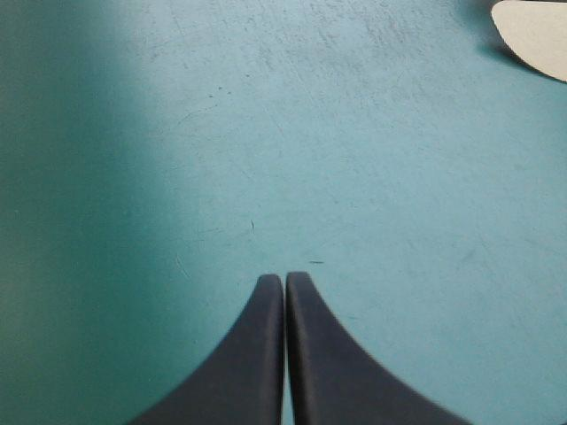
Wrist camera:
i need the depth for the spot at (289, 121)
It's roughly 36.7cm from the lens.
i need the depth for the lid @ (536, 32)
It's roughly 45.5cm from the lens.
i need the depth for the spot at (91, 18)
It's roughly 45.0cm from the lens.
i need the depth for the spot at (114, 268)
It's roughly 27.8cm from the lens.
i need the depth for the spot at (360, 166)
It's roughly 33.7cm from the lens.
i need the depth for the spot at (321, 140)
It's roughly 35.4cm from the lens.
